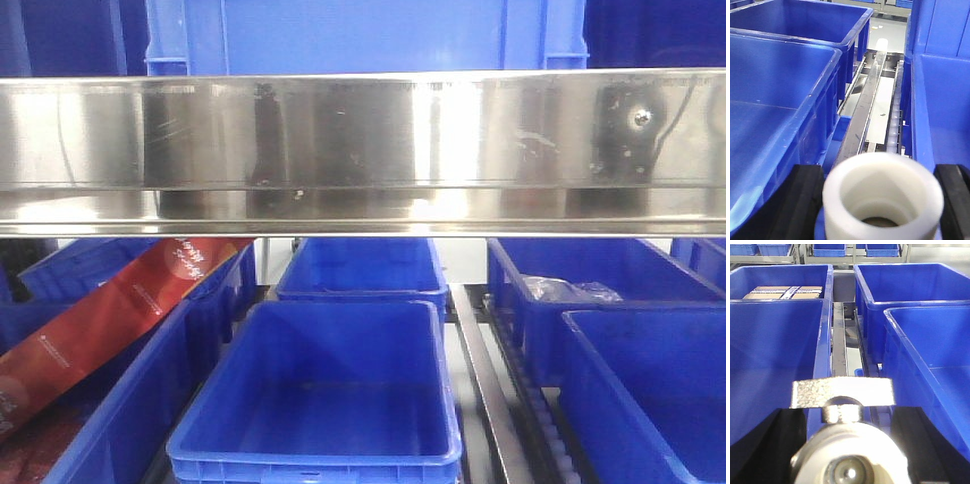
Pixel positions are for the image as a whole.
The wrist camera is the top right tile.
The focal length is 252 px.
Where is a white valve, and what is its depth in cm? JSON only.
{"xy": [882, 196], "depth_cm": 11.0}
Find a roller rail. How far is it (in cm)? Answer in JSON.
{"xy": [894, 116], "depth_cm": 63.8}
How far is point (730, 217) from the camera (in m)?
0.171
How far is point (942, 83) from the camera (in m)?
0.513
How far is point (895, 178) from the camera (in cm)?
10.6
